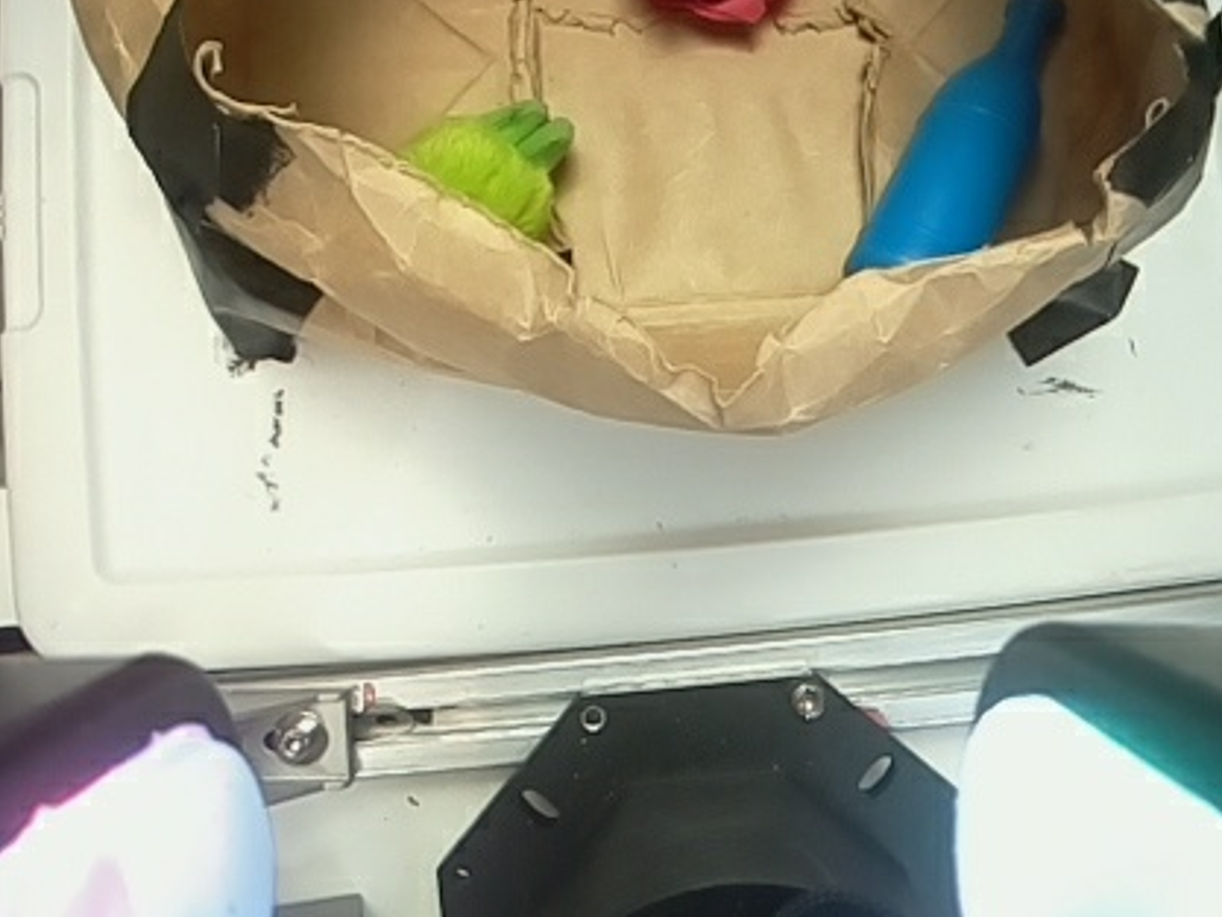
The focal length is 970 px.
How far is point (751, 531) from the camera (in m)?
0.285
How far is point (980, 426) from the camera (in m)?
0.287
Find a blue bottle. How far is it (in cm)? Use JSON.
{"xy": [956, 159], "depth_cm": 26.2}
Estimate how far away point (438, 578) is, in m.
0.286
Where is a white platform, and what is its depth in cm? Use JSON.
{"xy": [572, 537], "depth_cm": 28.6}
